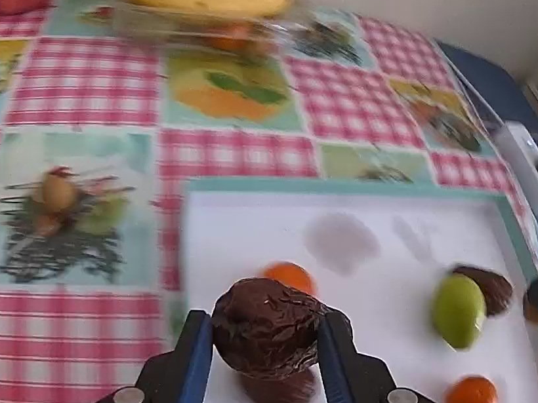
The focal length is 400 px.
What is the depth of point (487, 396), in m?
0.22
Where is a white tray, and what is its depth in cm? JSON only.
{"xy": [240, 223], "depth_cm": 26.7}
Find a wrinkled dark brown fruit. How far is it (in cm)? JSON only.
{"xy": [266, 323], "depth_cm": 11.5}
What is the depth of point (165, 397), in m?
0.07
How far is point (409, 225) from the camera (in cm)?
31.0
